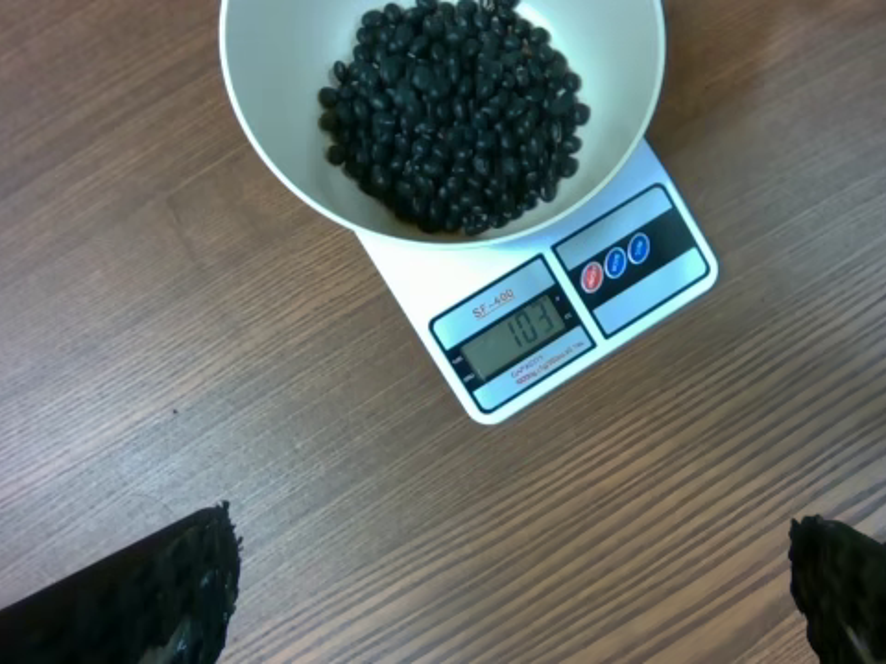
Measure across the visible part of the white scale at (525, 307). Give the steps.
Real span ≈ 15.1 cm
Edge pixels: (421, 336), (671, 182)
Apparent span = √((671 - 421)² + (336 - 182)²) = 294 px
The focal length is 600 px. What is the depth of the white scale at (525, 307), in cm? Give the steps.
Distance from the camera = focal length × real span / apparent span = 600 × 15.1 / 294 = 30.8 cm
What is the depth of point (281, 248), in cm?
31.8
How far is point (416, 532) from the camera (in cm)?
31.2
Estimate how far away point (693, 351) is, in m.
0.330
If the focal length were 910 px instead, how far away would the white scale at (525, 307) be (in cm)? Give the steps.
Distance from the camera = focal length × real span / apparent span = 910 × 15.1 / 294 = 46.7 cm
